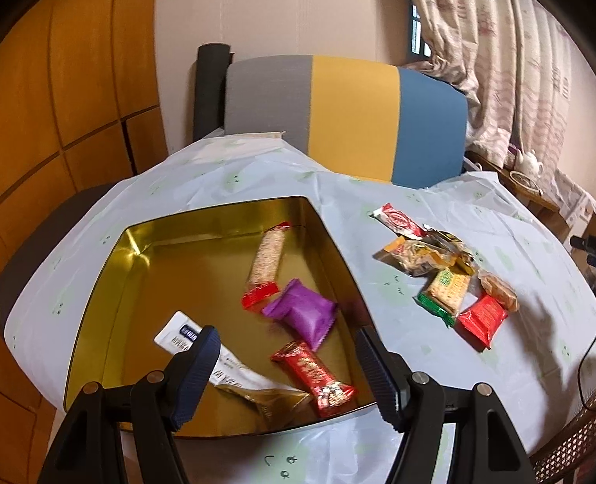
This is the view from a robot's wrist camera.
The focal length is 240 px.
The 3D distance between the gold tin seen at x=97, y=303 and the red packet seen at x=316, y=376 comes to twenty-four centimetres.
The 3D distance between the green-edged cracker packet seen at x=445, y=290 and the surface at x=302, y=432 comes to twenty-three centimetres.
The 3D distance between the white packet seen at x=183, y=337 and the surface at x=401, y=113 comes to one hundred eight centimetres.
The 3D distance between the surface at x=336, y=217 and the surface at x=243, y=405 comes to thirty centimetres.
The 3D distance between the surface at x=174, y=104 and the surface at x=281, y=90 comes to seventy-one centimetres.
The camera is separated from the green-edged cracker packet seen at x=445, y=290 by twenty-five centimetres.
